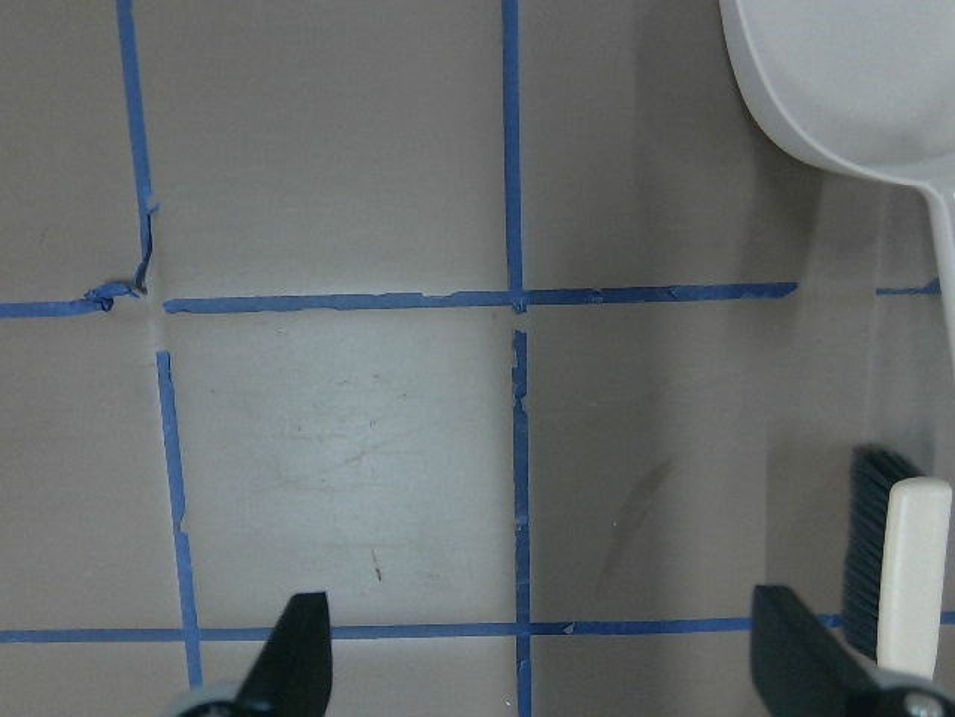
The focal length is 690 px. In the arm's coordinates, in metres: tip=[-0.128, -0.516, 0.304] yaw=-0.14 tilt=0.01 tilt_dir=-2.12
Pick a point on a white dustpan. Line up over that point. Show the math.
White dustpan: pixel (846, 81)
Going straight down, the gripper lands at: (504, 390)
Gap right in the picture ≈ 0.218 m
Gap up in the picture ≈ 0.193 m
Picture right, in the arm's axes = (cos(yaw), sin(yaw)) = (cos(-0.14), sin(-0.14)) = (0.990, -0.140)
Picture up, in the arm's axes = (-sin(yaw), cos(yaw)) = (0.140, 0.990)
Move = gap right × picture right + gap up × picture up = 0.218 × (0.990, -0.140) + 0.193 × (0.140, 0.990) = (0.243, 0.161) m
Target = tip + move = (-0.128, -0.516) + (0.243, 0.161) = (0.115, -0.355) m
Distance to move = √(0.243² + 0.161²) = 0.291 m
Lined up before moving (within 0.02 m)? 0.291 ≥ 0.02, so no
